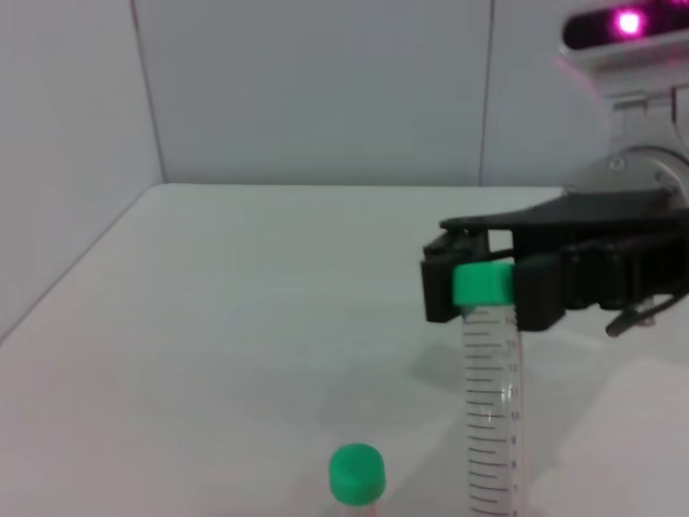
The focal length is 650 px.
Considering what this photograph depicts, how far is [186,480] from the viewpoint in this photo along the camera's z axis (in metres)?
0.38

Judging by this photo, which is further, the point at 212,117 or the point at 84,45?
the point at 212,117

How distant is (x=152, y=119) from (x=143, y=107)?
0.072 ft

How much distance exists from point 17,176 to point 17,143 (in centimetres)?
2.5

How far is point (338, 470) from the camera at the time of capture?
9.36 inches

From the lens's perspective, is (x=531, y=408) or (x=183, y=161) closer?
(x=531, y=408)

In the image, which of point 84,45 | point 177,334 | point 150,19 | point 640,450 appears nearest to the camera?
point 640,450

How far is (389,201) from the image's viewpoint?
0.72 m

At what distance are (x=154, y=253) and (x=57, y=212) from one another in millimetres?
95

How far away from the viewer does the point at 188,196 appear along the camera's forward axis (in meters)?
0.74

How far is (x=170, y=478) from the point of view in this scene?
0.38 m

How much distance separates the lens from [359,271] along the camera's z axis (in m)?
0.59

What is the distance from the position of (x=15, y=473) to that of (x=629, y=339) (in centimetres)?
42.6

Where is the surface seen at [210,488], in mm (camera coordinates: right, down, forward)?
(-72, 130, 377)

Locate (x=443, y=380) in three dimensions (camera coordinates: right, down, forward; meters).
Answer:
(0.073, 0.083, 0.456)

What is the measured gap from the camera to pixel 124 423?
0.42 m

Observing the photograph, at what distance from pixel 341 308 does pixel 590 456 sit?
21.9 cm

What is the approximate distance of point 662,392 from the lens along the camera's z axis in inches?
17.47

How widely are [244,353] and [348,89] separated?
13.84 inches

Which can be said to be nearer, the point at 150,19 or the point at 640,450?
the point at 640,450

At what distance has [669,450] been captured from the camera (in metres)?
0.40

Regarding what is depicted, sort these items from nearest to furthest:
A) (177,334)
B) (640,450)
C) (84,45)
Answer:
(640,450) → (177,334) → (84,45)

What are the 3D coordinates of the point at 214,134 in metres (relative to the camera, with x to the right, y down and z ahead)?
(-0.140, -0.146, 0.751)
